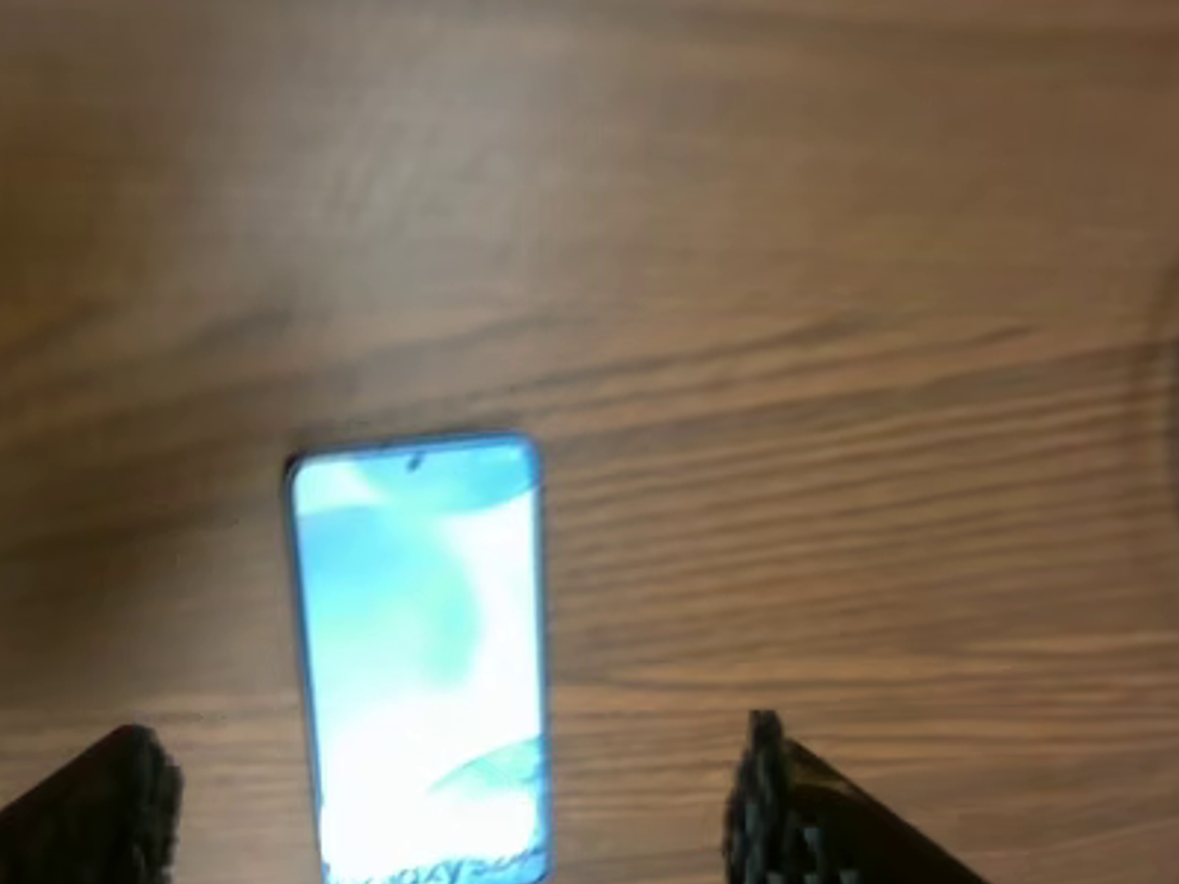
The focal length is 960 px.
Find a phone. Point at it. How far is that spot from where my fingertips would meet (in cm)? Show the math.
Where the fingertips would meet: pixel (455, 780), depth ~ 9.5 cm
Phone: pixel (414, 511), depth ~ 28.3 cm
Ahead = object depth - fingertip depth = 28.3 - 9.5 = 18.8 cm
Right of the fingertips ~ -1.4 cm
Down from the fingertips ~ -1.3 cm
Distance = sqrt(ahead**2 + right**2 + down**2) = sqrt(18.8**2 + (-1.4)**2 + (-1.3)**2) = 18.9 cm
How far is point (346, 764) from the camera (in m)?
0.299
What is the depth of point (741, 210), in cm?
29.6
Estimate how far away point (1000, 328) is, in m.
0.327
